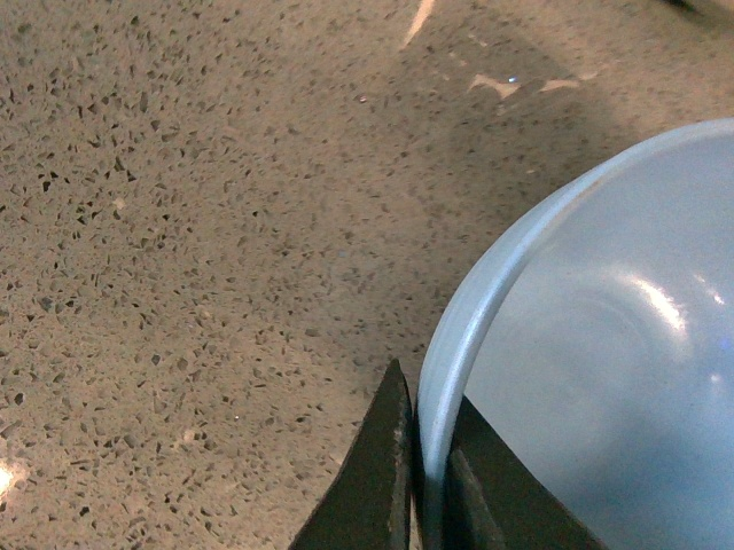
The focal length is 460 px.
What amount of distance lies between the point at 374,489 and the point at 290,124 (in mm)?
104

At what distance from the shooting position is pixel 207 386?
4.89 inches

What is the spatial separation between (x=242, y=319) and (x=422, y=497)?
72mm

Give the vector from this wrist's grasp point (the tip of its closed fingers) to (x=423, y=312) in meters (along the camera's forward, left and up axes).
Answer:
(0.039, -0.009, 0.012)

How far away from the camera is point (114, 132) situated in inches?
4.68

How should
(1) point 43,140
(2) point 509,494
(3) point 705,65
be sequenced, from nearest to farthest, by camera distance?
(2) point 509,494 < (1) point 43,140 < (3) point 705,65

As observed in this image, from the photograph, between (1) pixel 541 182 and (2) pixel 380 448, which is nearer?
(2) pixel 380 448

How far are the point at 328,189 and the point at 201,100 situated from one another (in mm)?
42

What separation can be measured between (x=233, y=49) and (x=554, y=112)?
10.7 cm

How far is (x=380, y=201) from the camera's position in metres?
0.14

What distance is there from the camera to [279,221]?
0.427 feet

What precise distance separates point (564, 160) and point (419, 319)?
0.248 ft

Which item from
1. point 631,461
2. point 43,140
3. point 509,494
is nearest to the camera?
point 509,494

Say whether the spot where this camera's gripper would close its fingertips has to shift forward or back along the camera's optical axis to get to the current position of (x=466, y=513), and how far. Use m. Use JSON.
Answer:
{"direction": "back", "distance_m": 0.037}

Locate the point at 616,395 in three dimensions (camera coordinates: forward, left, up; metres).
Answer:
(0.137, -0.075, -0.034)

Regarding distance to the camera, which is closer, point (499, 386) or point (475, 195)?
point (499, 386)

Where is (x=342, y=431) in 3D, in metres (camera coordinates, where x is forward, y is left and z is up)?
(0.134, 0.007, -0.044)

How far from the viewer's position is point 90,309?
4.58 inches

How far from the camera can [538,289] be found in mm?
124

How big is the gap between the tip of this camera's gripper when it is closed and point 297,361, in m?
0.04

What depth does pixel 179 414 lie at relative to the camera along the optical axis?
122 millimetres

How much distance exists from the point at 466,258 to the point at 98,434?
0.375 ft

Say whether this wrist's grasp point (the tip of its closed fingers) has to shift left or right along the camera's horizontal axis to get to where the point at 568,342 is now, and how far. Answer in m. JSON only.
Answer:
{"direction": "right", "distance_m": 0.050}

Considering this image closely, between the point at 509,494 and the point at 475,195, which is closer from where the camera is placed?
the point at 509,494

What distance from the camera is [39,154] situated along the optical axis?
114 millimetres

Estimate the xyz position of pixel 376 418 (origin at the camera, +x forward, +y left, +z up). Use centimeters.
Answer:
(7.9, -0.2, -2.4)

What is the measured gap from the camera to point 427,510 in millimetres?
75
